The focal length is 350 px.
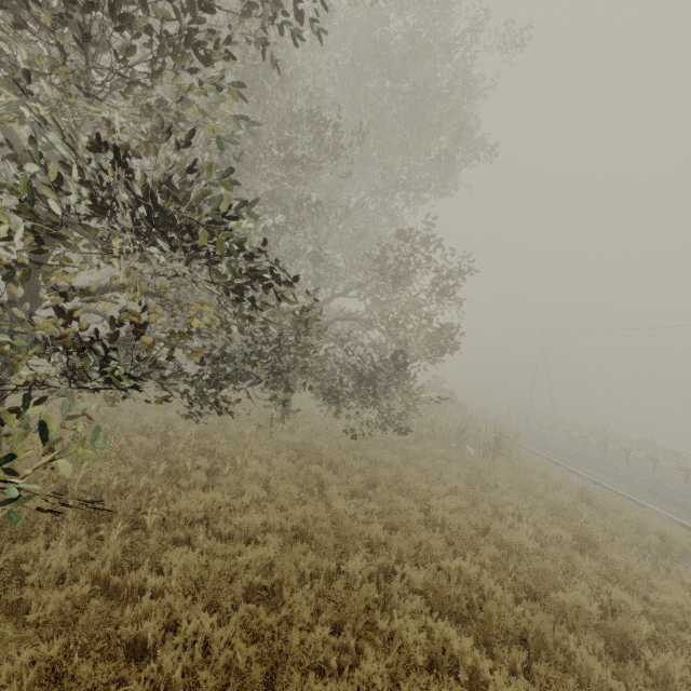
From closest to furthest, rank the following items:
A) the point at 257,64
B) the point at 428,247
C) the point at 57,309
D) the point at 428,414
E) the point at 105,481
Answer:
the point at 57,309, the point at 105,481, the point at 257,64, the point at 428,247, the point at 428,414

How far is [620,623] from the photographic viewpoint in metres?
5.10

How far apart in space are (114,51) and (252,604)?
6.64 meters

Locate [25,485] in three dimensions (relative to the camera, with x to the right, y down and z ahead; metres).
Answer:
(-2.23, 0.97, 2.41)

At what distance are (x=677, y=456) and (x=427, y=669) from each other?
28802mm

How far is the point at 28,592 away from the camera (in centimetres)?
413

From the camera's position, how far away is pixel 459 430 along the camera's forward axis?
16875 mm

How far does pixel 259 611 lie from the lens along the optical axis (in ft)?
15.1

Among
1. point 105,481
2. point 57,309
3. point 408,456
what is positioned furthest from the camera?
point 408,456

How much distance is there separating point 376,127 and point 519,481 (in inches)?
575

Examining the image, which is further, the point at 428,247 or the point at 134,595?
the point at 428,247

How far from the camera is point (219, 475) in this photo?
8492 millimetres

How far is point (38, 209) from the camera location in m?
6.39

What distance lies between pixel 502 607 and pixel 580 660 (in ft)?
3.22

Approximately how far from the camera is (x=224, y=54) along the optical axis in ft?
10.9

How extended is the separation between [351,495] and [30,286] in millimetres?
8499

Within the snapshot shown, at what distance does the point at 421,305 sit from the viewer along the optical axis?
12.2 meters

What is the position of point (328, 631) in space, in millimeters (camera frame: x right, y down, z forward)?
(-201, 3426, 4145)

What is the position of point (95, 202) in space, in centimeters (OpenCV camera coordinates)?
(-233, -133, 322)

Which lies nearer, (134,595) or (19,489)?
(19,489)

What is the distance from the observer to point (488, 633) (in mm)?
4832

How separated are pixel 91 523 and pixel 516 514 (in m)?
9.98

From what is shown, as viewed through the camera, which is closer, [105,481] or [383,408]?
[105,481]
